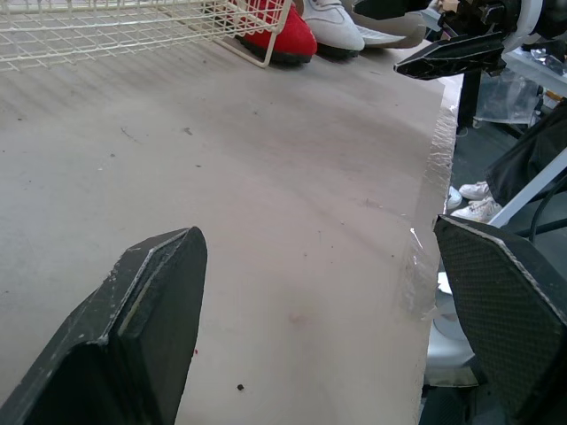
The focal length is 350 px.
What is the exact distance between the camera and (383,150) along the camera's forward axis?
0.291 m

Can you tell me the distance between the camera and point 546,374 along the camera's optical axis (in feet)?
0.198

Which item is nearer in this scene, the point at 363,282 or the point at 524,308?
the point at 524,308

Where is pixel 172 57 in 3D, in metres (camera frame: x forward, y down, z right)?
(0.297, -0.131, -0.095)

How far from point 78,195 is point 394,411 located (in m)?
0.163

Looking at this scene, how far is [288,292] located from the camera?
159 millimetres

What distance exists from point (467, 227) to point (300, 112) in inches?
8.96

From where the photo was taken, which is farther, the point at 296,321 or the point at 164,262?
the point at 296,321

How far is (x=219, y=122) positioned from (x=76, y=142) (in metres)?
0.091

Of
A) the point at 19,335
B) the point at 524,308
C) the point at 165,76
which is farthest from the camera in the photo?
the point at 165,76

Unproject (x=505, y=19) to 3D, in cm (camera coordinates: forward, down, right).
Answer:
(27.1, -14.9, 16.9)

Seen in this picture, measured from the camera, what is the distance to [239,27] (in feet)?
1.122

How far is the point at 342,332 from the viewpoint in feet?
0.501

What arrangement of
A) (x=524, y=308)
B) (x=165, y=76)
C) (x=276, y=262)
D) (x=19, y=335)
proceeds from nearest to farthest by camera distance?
(x=524, y=308) → (x=19, y=335) → (x=276, y=262) → (x=165, y=76)

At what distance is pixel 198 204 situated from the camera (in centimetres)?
18.3

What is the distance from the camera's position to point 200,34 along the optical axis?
1.095 feet

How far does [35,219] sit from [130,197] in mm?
40

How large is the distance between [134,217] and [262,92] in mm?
182

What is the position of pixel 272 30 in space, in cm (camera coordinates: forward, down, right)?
(32.4, -16.7, -1.2)

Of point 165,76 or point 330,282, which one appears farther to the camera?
point 165,76

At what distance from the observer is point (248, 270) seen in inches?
6.35

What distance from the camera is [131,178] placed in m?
0.180

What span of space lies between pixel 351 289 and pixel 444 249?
3.16 inches
